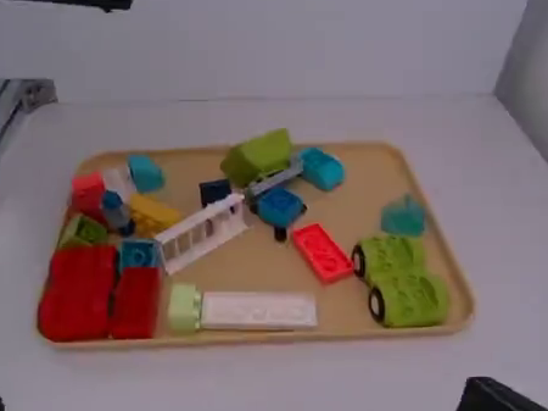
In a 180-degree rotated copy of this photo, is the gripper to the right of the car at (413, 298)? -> yes
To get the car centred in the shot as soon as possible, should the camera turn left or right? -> right
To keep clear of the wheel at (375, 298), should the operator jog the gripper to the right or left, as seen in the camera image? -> left
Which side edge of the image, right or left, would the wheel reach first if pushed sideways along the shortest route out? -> right
